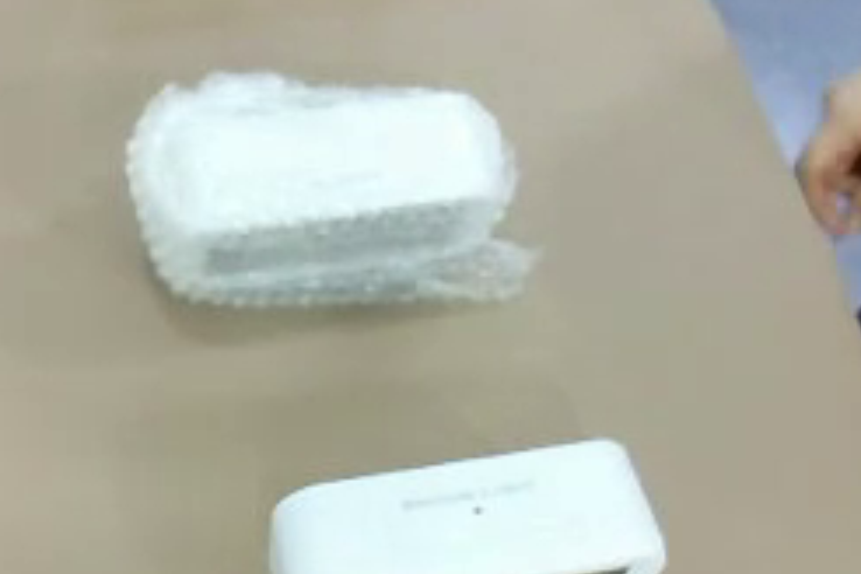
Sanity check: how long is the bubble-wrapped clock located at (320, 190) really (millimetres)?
154
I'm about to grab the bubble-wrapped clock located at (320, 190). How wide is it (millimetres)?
98
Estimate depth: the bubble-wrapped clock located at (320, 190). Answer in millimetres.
496
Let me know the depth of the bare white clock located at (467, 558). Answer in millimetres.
423
